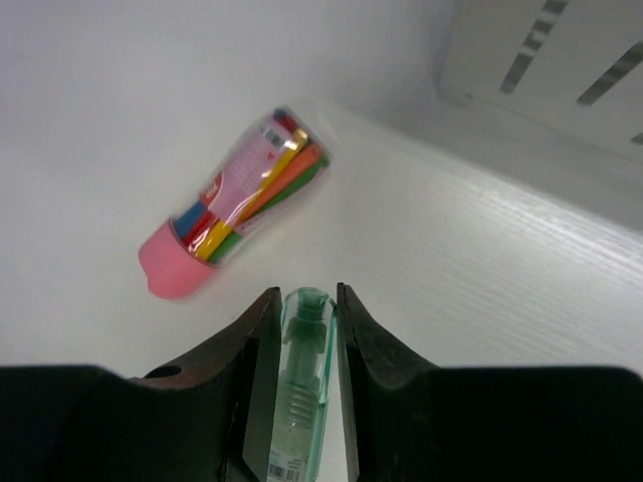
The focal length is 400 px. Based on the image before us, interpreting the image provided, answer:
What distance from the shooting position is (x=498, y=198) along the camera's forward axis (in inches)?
8.78

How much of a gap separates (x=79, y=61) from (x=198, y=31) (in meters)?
0.09

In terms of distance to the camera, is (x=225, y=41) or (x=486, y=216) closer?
(x=486, y=216)

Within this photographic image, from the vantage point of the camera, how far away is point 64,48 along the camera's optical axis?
285mm

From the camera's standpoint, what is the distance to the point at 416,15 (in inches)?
9.28

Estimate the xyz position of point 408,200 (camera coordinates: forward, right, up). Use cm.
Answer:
(23.3, 5.0, 2.5)

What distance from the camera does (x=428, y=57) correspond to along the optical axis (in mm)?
234

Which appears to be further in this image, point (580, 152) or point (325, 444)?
point (325, 444)

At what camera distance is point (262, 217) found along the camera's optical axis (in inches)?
8.60

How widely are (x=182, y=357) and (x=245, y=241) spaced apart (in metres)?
0.17

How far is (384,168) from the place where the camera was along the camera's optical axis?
9.30 inches

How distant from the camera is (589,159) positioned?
8.45 inches

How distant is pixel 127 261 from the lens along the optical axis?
268 millimetres

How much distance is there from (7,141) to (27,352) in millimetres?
157

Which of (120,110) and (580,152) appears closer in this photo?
(580,152)

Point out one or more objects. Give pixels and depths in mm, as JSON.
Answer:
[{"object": "green stick", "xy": [301, 382], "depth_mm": 154}]

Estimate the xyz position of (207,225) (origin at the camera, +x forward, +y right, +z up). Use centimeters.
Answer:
(21.6, -6.3, 1.0)

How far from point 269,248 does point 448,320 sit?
11.5cm
